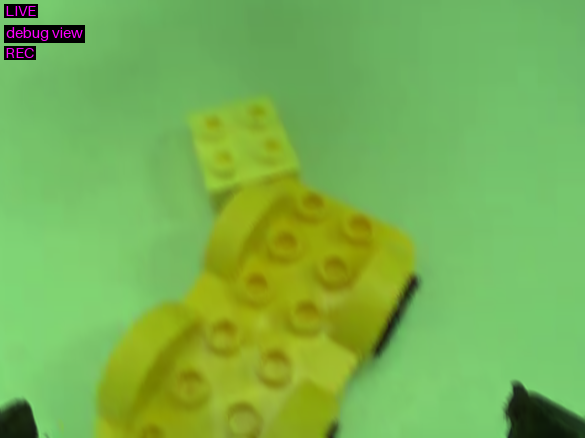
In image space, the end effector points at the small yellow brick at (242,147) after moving up.
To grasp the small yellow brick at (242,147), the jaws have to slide left.
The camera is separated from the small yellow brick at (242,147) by 17 centimeters.
